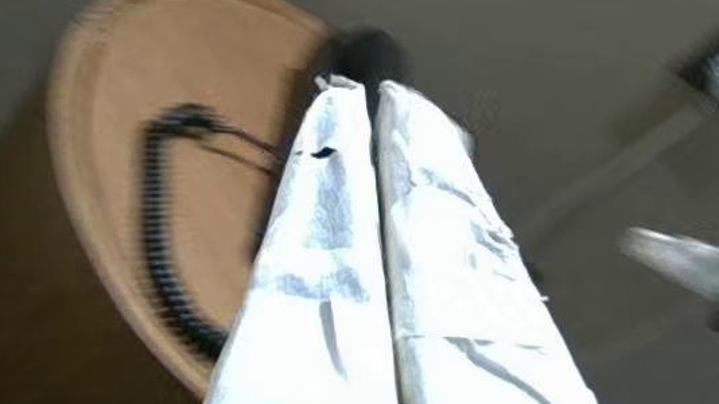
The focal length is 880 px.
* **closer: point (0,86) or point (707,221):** point (0,86)
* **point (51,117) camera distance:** 0.47 meters
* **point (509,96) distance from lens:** 0.92 meters
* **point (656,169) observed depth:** 1.01 meters
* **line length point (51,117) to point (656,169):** 0.74 meters
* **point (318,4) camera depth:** 0.82 meters
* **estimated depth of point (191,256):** 0.49 meters
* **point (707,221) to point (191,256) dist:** 0.78 meters
